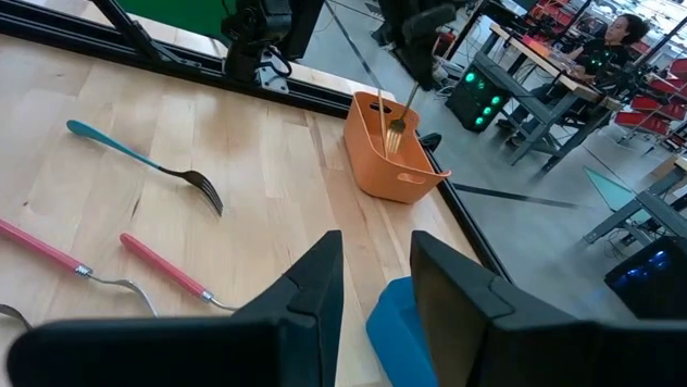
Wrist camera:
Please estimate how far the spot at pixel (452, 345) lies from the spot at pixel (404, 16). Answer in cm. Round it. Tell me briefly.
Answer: approx 45 centimeters
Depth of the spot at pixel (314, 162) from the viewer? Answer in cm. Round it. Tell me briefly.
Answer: Maybe 56 centimeters.
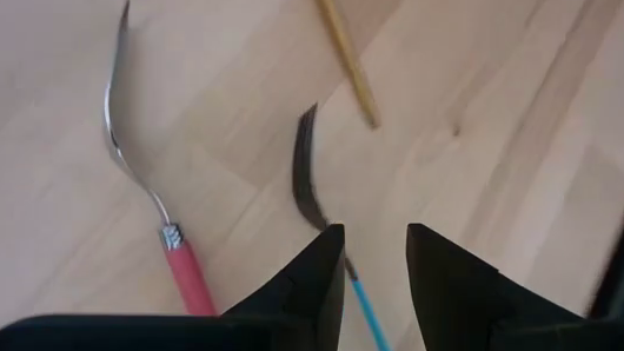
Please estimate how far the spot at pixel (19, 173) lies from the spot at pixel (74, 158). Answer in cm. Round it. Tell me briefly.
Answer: approx 2 centimeters
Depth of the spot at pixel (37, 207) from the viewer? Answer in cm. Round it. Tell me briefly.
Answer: Maybe 15 centimeters.
